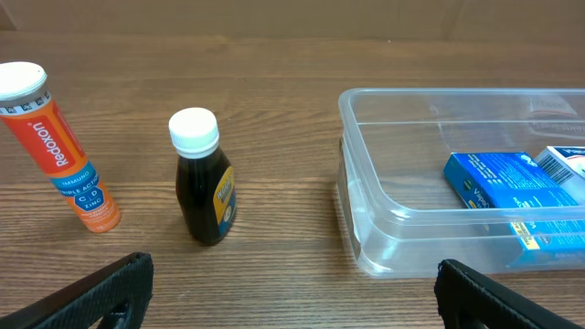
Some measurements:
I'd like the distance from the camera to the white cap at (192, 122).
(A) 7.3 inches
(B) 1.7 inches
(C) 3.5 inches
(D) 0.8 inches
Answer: A
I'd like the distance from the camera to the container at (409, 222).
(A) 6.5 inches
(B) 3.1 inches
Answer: A
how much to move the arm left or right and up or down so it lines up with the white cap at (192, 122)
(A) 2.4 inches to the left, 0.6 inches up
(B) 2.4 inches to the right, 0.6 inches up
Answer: A
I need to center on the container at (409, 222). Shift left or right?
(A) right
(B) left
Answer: A
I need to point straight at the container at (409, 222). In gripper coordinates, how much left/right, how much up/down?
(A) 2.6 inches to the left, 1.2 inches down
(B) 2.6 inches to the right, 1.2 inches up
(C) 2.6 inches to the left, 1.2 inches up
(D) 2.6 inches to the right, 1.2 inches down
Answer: D
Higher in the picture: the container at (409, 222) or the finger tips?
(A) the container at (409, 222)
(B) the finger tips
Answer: A
